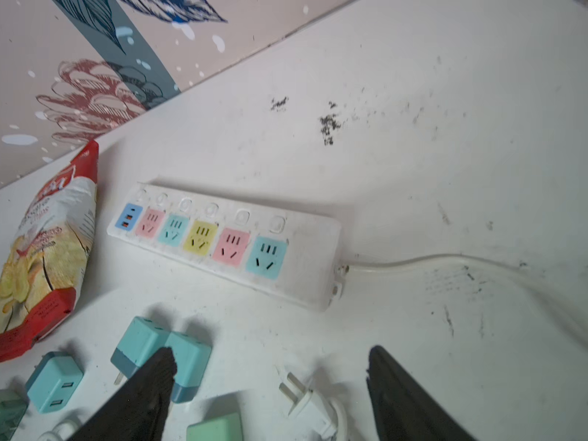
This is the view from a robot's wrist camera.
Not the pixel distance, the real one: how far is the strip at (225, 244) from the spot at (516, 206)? roughly 0.261 m
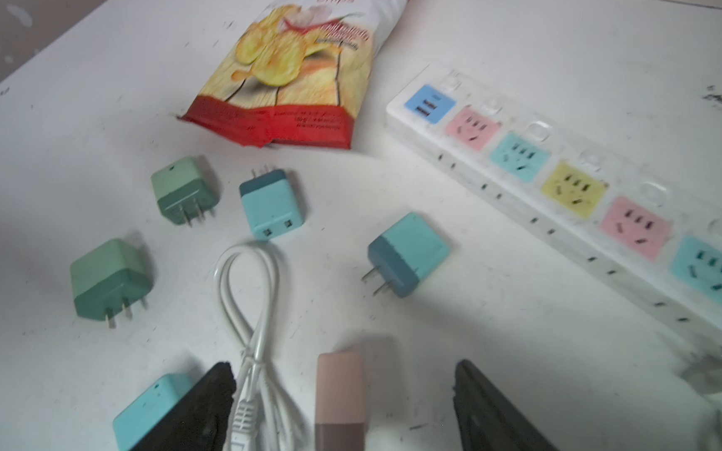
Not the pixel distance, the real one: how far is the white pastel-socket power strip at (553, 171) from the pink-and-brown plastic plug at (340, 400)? roughly 0.211 m
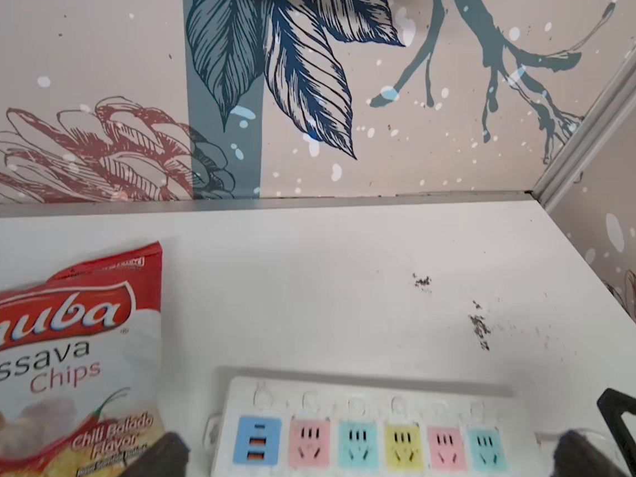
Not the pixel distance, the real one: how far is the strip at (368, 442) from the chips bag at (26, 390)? roughly 0.256 m
